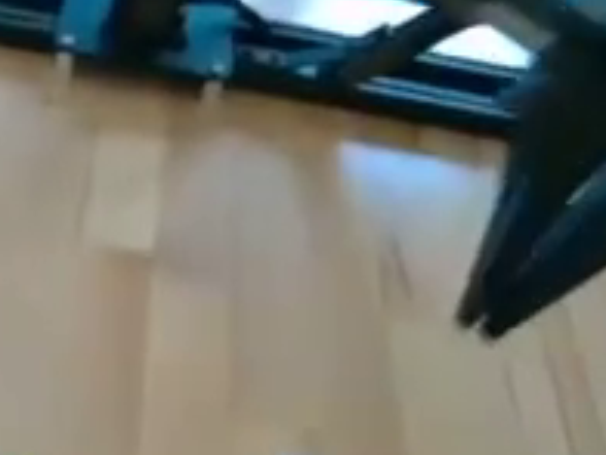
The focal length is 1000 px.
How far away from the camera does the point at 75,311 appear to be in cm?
55.6

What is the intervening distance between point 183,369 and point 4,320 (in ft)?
0.337

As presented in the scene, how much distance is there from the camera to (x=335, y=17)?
0.841 metres

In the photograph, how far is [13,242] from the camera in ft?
1.906

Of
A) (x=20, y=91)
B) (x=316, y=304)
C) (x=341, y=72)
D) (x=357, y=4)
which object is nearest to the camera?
(x=316, y=304)

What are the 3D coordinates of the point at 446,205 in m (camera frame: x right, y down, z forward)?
(0.093, -0.013, 0.738)

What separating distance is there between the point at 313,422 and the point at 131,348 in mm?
106

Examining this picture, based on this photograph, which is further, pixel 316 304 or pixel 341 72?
pixel 341 72

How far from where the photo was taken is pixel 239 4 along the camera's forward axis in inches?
31.04

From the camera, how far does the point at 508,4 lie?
326mm

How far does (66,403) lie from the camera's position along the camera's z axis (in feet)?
1.655

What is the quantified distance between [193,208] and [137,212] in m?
0.038

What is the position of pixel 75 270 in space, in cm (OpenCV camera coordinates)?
(-13.4, 2.5, 57.9)

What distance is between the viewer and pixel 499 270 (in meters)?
0.350

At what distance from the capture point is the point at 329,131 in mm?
767

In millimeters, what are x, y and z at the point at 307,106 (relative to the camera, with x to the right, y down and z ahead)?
(-1, -89, 784)

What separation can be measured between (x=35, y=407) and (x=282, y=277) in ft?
0.627

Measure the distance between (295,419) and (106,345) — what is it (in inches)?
4.32

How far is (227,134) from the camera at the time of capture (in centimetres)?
72.7

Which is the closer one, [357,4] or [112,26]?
[112,26]

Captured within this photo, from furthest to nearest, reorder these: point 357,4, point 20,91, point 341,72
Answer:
point 357,4 > point 341,72 > point 20,91

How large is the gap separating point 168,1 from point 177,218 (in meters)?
0.169
